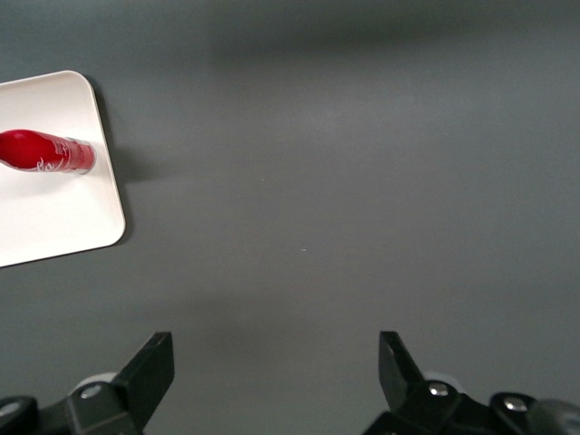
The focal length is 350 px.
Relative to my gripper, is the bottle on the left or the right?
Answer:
left
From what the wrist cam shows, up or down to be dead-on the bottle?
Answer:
up
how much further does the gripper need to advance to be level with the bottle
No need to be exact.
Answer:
11 inches
